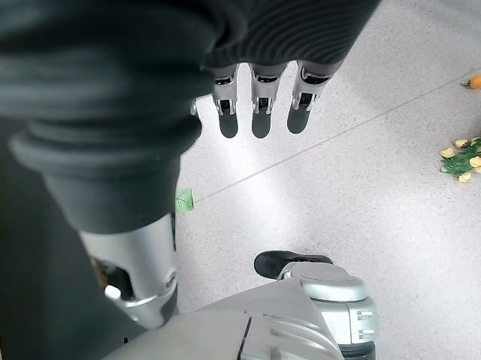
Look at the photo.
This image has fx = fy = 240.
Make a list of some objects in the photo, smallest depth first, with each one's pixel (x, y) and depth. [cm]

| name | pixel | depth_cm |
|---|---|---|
| yellow flower bouquet | [460, 164] | 52.1 |
| green tape piece | [184, 202] | 71.7 |

